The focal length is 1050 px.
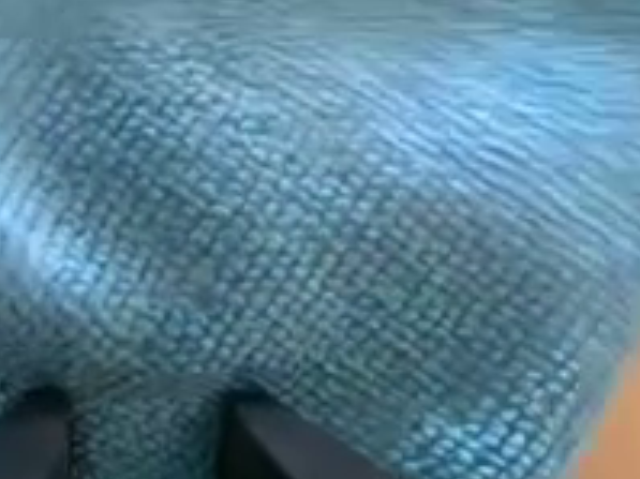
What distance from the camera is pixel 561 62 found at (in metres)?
0.125

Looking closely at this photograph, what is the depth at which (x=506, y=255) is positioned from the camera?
11.3 cm

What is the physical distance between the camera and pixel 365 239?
0.109 meters

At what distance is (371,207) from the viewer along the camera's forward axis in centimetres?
10.9

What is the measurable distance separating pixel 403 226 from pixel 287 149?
1.4cm

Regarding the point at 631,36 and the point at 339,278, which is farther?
the point at 631,36

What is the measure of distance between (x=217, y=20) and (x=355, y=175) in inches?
0.87

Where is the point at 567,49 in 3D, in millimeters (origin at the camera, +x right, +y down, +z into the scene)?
(26, -21, 126)

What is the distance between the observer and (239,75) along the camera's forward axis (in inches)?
4.36

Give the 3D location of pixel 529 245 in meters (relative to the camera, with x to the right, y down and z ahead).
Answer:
(0.020, 0.001, 0.114)

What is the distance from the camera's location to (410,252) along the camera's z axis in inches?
4.35

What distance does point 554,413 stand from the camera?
0.116m

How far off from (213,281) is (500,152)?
0.033 meters

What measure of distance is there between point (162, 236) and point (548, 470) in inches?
1.83

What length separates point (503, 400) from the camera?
0.114 metres

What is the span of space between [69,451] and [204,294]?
2.1 centimetres

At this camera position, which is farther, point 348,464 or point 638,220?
point 638,220

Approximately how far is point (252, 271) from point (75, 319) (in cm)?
1.8

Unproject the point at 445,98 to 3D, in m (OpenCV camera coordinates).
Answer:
(0.012, -0.015, 0.118)

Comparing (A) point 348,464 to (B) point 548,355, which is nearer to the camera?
(A) point 348,464

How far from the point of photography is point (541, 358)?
0.115 meters
